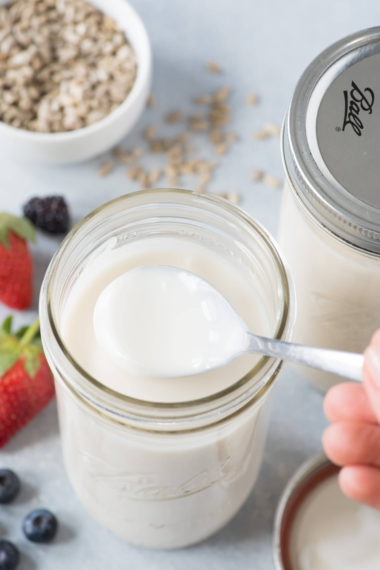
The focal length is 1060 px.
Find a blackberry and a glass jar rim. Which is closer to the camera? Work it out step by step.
Blackberry: at (48, 214), depth ≈ 49.2 cm
Glass jar rim: at (187, 404), depth ≈ 32.4 cm
Comparison: 32.4 < 49.2
Closer: glass jar rim
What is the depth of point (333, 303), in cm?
41.6
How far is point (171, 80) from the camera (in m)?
0.546
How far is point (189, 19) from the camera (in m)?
0.560
